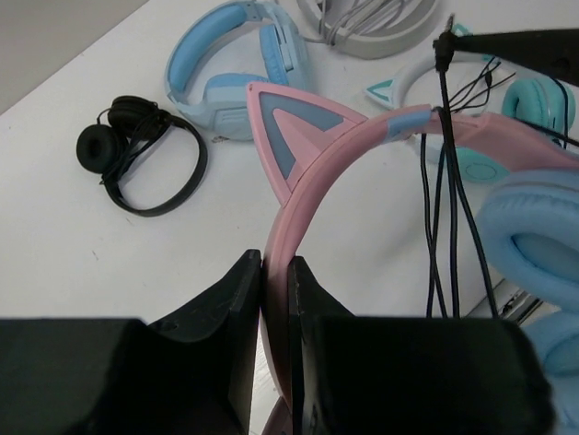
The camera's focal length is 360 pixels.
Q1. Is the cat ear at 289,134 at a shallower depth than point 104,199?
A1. yes

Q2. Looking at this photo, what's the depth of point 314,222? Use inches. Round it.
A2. 18 inches

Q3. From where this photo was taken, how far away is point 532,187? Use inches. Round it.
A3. 7 inches

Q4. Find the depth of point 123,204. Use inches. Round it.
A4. 19 inches

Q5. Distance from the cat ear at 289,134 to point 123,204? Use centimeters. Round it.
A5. 40 centimeters

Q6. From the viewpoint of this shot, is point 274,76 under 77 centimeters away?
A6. yes

